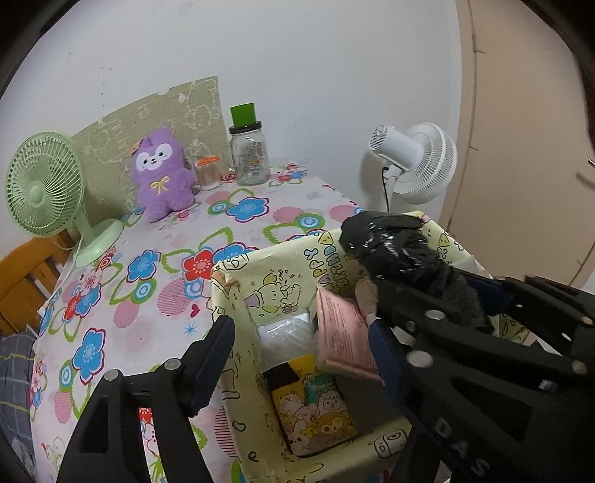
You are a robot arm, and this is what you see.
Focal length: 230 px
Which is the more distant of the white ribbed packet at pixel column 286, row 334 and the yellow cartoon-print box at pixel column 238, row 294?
white ribbed packet
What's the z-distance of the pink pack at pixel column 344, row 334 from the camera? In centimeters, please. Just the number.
14.5
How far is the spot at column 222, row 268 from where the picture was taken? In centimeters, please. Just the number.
15.9
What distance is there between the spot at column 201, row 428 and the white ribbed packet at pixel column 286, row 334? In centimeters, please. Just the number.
12.6
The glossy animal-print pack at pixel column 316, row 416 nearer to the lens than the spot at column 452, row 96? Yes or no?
yes
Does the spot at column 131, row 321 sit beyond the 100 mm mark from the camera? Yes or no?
yes
